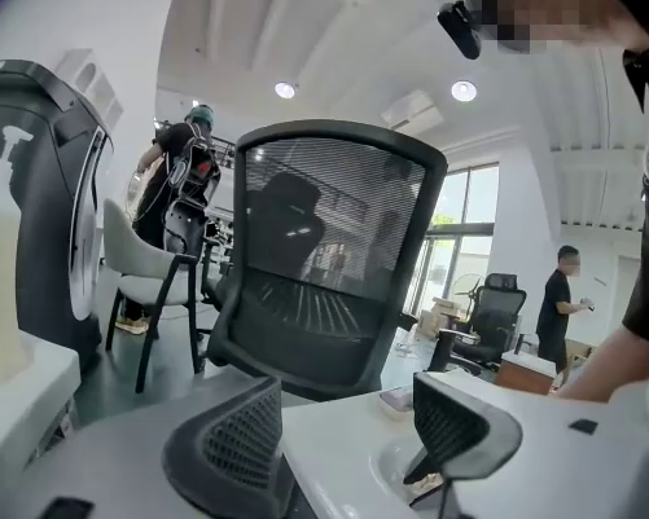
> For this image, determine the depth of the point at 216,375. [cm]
Approximately 90.9 centimeters.
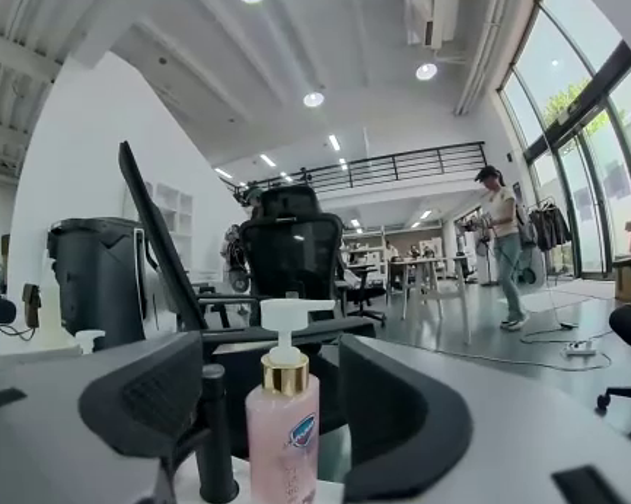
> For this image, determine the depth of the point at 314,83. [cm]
Approximately 523.8 centimeters.
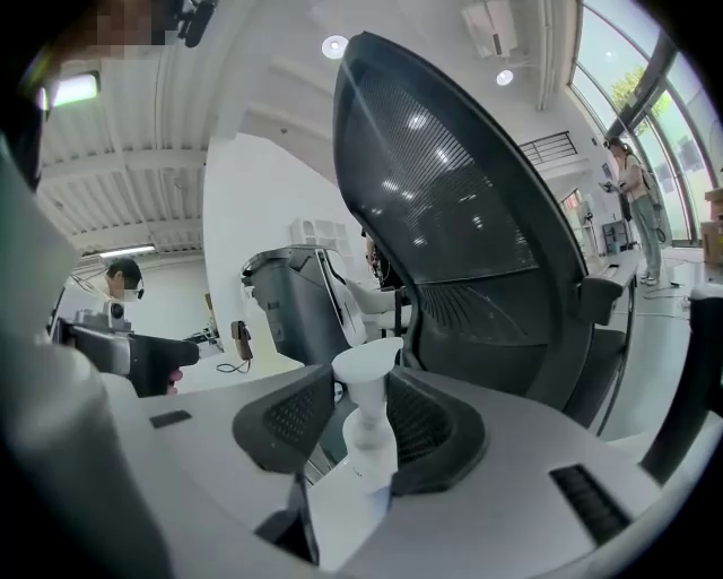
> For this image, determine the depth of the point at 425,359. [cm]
Approximately 39.8 centimeters.
